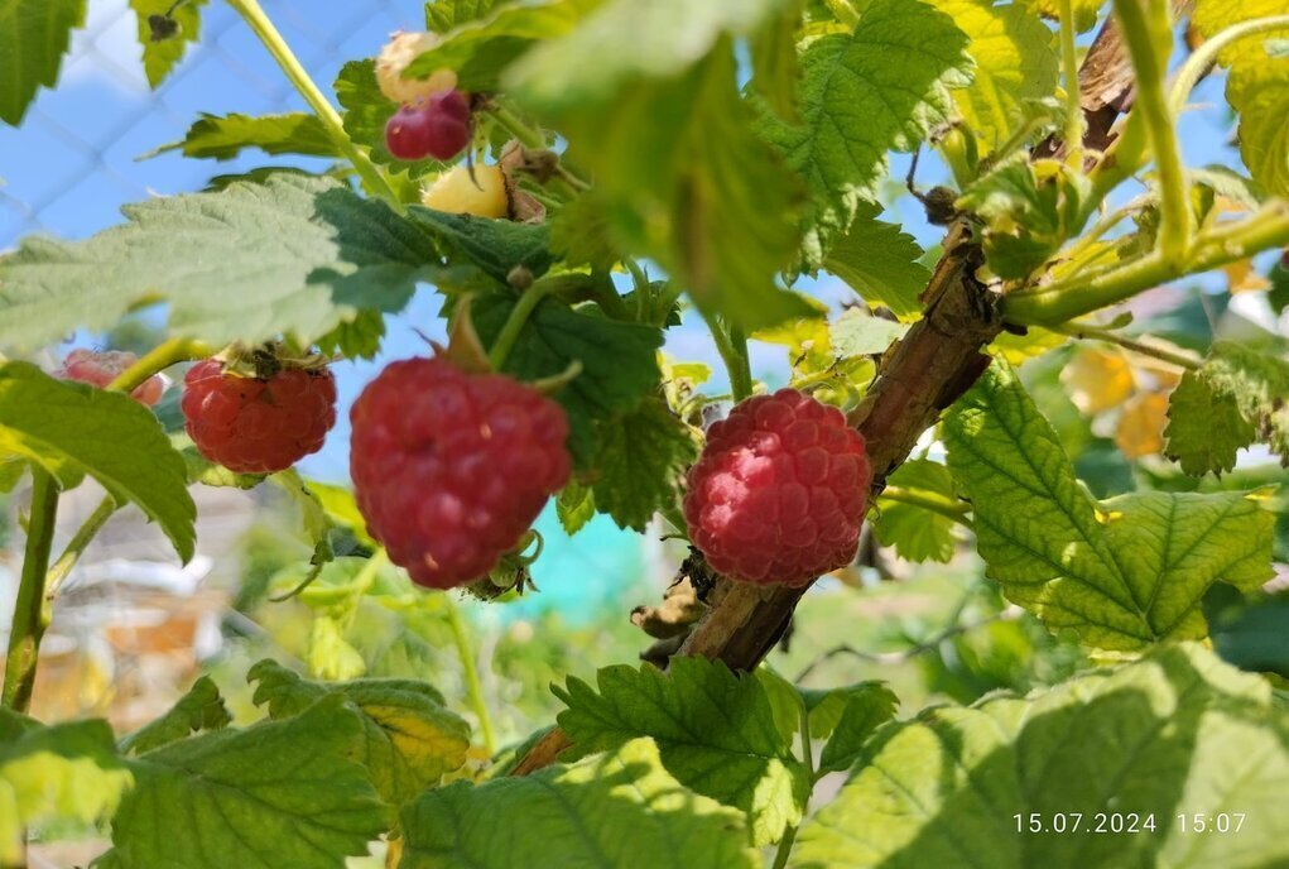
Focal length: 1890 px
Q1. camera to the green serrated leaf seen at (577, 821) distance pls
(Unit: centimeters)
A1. roughly 20.9 centimetres

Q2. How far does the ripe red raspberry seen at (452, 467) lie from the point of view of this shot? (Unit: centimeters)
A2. roughly 18.1 centimetres

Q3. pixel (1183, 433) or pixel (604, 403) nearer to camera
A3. pixel (604, 403)

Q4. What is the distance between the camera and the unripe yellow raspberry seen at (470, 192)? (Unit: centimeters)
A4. roughly 24.4 centimetres

